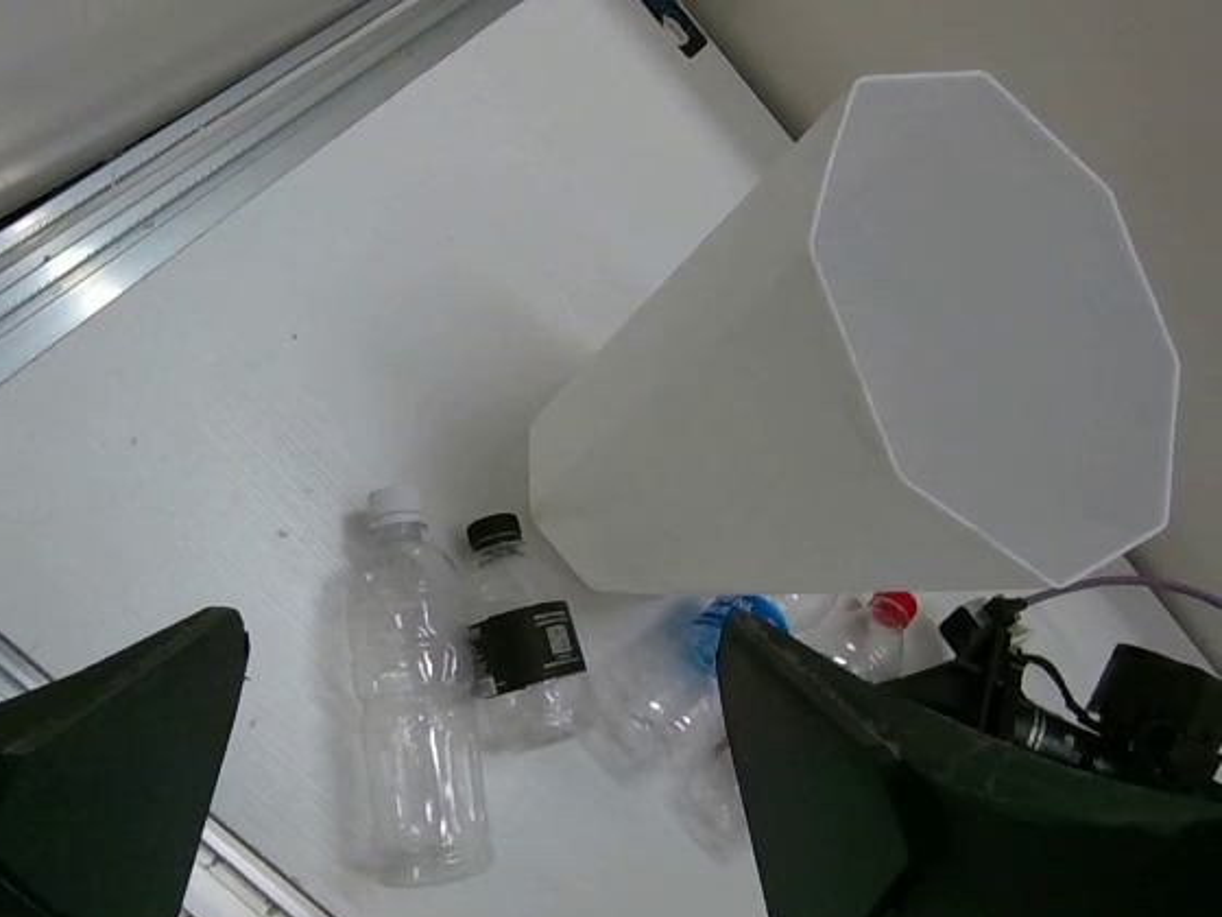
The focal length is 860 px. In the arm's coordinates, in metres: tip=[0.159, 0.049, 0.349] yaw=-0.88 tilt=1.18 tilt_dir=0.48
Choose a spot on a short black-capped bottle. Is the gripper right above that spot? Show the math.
Short black-capped bottle: pixel (529, 651)
Where the gripper would land: (200, 703)
Gap right in the picture ≈ 0.161 m
Gap up in the picture ≈ 0.029 m
Picture right, in the arm's axes = (cos(yaw), sin(yaw)) = (cos(-0.88), sin(-0.88)) = (0.637, -0.771)
Picture up, in the arm's axes = (-sin(yaw), cos(yaw)) = (0.771, 0.637)
Move = gap right × picture right + gap up × picture up = 0.161 × (0.637, -0.771) + 0.029 × (0.771, 0.637) = (0.125, -0.106) m
Target = tip + move = (0.159, 0.049) + (0.125, -0.106) = (0.284, -0.057) m
Length of the move = √(0.125² + (-0.106)²) = 0.164 m
Lined up (within 0.02 m)? 0.164 ≥ 0.02, so no
